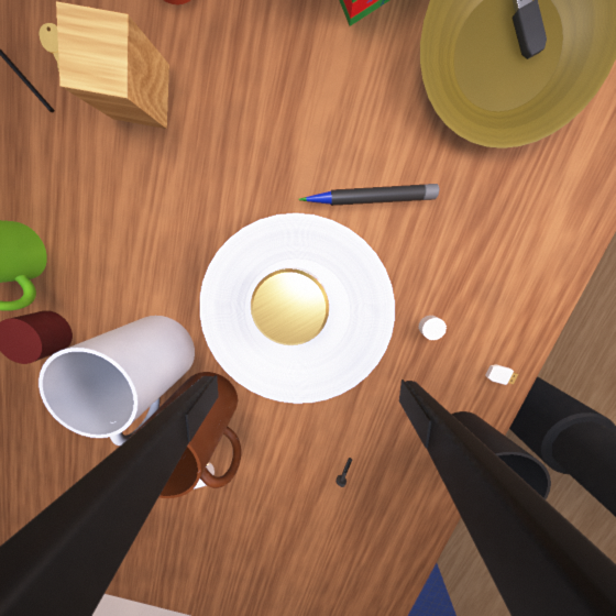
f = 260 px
- how about the mug at column 103, row 388, is it farther than 500mm from the camera
(Y/N)
- N.
- Need the closer of the bolt at column 342, row 476 and the marker at column 376, row 195 to the camera. Use a full sentence.
- Looking at the bolt at column 342, row 476 and the marker at column 376, row 195, what sits nearer the lens is the marker.
- If you measured straight from the bolt at column 342, row 476 to the can at column 289, row 306 with a ruler, what would you get? Use a full sentence.
- From the bolt at column 342, row 476 to the can at column 289, row 306 it is 256mm.
